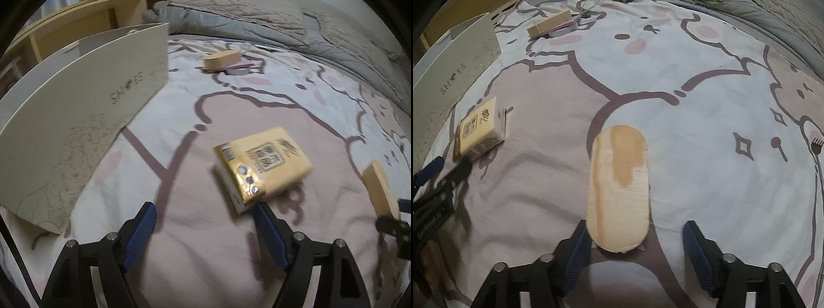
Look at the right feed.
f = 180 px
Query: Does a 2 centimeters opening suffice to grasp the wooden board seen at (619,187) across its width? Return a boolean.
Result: False
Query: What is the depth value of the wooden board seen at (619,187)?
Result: 4.2 inches
